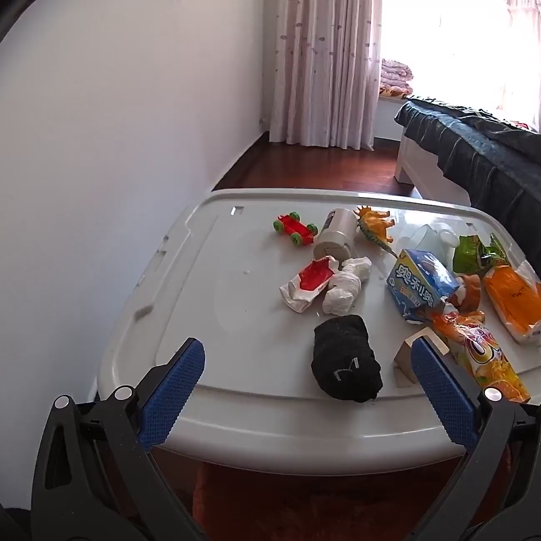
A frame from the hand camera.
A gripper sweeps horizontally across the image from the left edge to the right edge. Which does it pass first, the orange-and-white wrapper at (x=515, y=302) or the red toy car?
The red toy car
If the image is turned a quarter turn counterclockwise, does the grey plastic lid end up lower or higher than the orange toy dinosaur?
Lower
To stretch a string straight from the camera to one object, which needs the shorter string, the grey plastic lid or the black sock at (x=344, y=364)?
The black sock
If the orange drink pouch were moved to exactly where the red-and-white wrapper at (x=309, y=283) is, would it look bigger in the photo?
No
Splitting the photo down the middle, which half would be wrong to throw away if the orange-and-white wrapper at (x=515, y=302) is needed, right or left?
Right
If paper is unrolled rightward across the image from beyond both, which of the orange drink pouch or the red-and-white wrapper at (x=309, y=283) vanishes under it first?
The red-and-white wrapper
